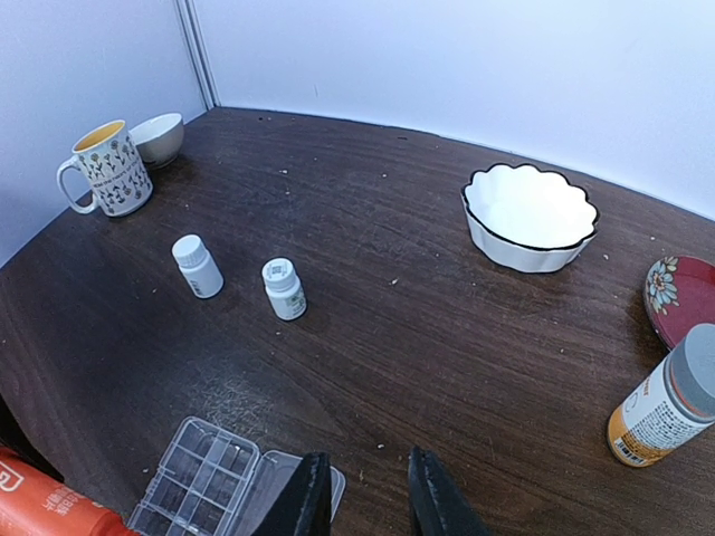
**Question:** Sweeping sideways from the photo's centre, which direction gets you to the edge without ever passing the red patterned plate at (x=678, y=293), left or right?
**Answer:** Left

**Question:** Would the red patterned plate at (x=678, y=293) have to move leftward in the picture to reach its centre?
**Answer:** Yes

